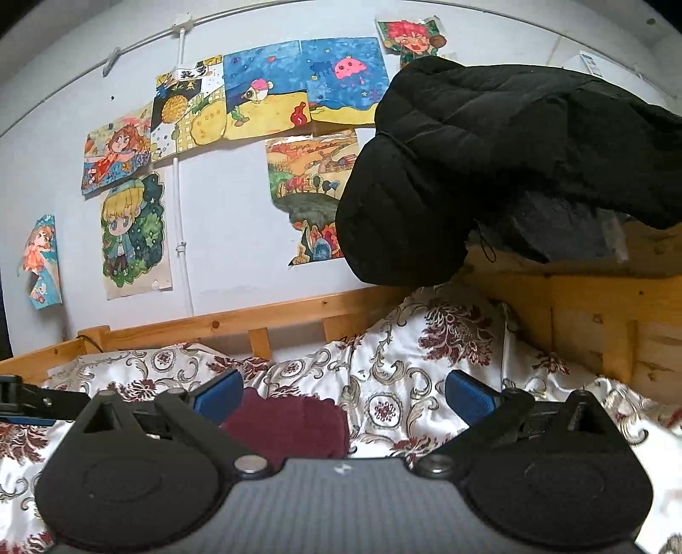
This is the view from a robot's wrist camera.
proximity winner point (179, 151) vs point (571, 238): Point (571, 238).
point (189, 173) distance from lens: 0.797 metres.
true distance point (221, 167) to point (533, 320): 0.864 metres.
